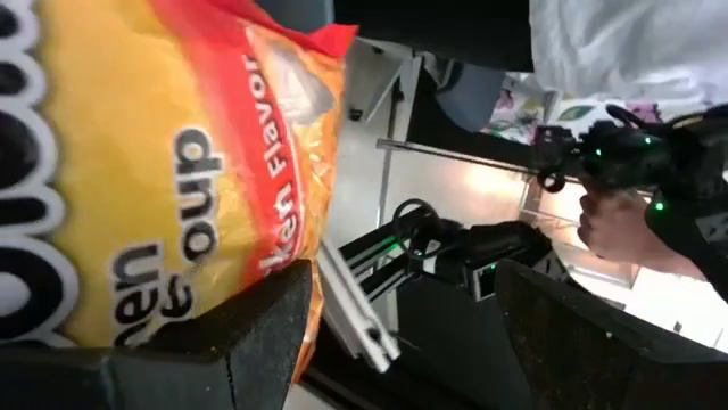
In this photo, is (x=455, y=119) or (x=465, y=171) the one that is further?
(x=465, y=171)

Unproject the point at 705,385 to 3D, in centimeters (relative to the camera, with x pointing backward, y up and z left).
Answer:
(-4.7, -2.2, -4.3)

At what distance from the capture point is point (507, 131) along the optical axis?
185.1 centimetres

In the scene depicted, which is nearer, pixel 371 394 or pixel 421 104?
pixel 371 394

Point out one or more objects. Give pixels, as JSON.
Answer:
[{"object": "orange-yellow packet", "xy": [160, 171]}]

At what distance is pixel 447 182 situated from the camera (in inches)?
95.64

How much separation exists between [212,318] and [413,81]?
1.872 meters

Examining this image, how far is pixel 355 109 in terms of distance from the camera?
1.663 metres

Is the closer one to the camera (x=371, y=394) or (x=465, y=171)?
(x=371, y=394)

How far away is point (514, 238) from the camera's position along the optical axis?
388 mm

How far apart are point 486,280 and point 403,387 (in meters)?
0.214

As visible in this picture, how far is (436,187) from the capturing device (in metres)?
2.448

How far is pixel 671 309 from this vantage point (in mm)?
2332

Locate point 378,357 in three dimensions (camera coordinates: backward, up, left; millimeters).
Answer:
(-212, -85, -6)

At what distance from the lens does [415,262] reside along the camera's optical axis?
0.420m

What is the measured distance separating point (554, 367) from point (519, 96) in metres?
1.834

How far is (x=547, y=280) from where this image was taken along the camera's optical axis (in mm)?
89

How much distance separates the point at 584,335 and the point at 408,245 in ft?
1.129
